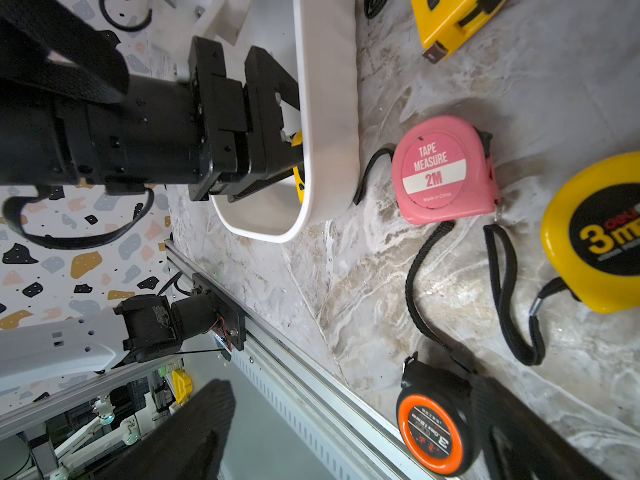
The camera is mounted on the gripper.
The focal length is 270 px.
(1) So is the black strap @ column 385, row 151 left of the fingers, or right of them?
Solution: right
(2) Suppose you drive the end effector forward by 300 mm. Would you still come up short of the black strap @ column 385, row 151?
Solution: No.
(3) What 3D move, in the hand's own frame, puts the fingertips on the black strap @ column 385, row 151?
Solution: Right 21 mm / up 53 mm / forward 142 mm.
